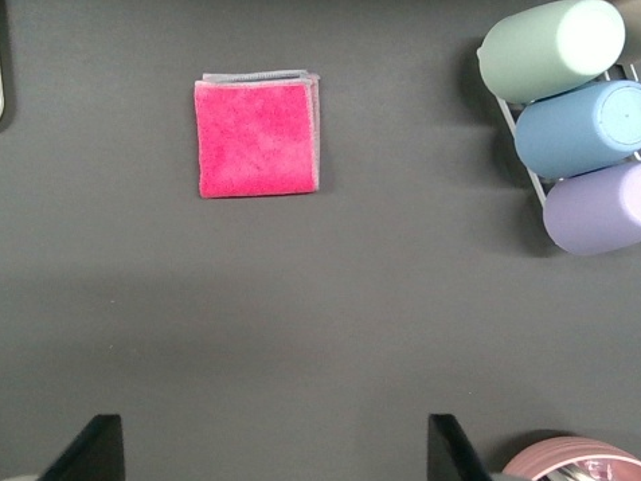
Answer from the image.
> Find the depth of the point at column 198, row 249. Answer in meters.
0.553 m.
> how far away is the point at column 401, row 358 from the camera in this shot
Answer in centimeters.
58.3 cm.
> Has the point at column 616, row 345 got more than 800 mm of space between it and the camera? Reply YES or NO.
NO.
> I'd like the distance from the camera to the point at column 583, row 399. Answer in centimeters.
59.8 cm.
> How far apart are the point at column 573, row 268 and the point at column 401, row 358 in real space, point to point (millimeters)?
210 mm.
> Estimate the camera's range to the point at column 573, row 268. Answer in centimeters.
57.0 cm.
